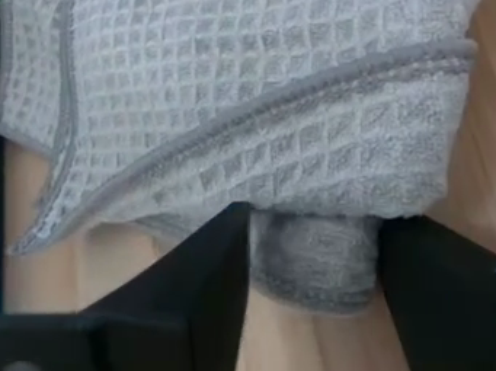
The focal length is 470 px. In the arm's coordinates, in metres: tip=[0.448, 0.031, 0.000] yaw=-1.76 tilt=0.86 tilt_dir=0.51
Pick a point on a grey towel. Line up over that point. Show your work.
Grey towel: at (313, 264)
Spot straight below the gripper: (309, 220)
Gap right in the picture ≈ 0.003 m
Gap up in the picture ≈ -0.010 m
Picture right, in the arm's axes = (cos(yaw), sin(yaw)) = (cos(-1.76), sin(-1.76)) = (-0.188, -0.982)
Picture up, in the arm's axes = (-sin(yaw), cos(yaw)) = (0.982, -0.188)
Move = gap right × picture right + gap up × picture up = 0.003 × (-0.188, -0.982) + (-0.010) × (0.982, -0.188) = (-0.010, -0.001) m
Goal = tip + move = (0.448, 0.031) + (-0.010, -0.001) = (0.438, 0.030) m
Distance to move = √((-0.010)² + (-0.001)²) = 0.010 m
Lined up to begin with (within 0.02 m)? 0.010 < 0.02, so yes
